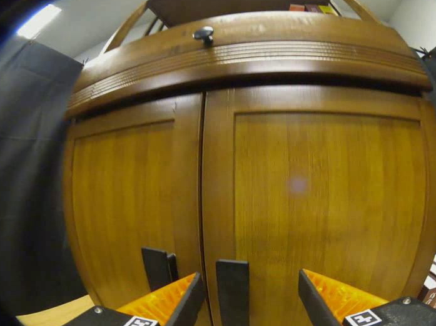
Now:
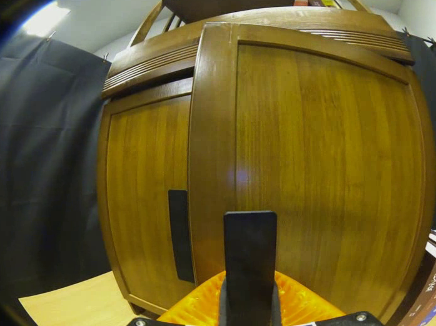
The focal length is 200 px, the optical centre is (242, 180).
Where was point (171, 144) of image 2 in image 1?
[140, 183]
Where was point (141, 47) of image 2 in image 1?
[115, 54]
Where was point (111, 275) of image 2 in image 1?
[88, 298]
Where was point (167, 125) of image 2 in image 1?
[135, 158]
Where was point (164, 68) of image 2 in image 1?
[132, 84]
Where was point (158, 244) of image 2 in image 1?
[135, 290]
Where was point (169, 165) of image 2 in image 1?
[139, 209]
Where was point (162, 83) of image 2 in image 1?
[130, 103]
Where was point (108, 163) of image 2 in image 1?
[73, 196]
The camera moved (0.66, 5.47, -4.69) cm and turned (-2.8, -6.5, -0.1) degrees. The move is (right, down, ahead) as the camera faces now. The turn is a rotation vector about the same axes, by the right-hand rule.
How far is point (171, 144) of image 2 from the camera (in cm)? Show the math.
Same point in image 1: (140, 183)
Lens distortion: too large to triangulate
Depth by eye: about 28.5 cm
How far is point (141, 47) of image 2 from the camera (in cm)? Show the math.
Same point in image 1: (115, 54)
Lens distortion: too large to triangulate
Depth by eye: about 29.6 cm
